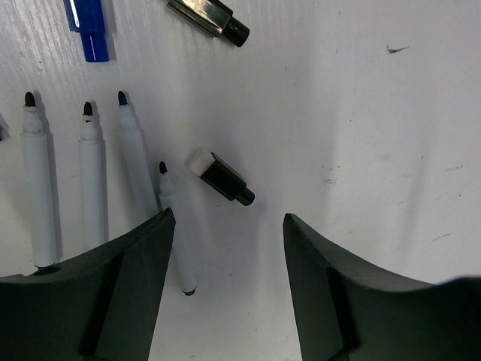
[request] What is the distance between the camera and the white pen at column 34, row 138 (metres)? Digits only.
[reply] 0.122
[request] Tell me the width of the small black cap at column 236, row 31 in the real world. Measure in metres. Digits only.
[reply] 0.010
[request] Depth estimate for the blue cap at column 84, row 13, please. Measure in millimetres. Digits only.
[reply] 103
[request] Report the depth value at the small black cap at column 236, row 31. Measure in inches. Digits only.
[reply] 4.8
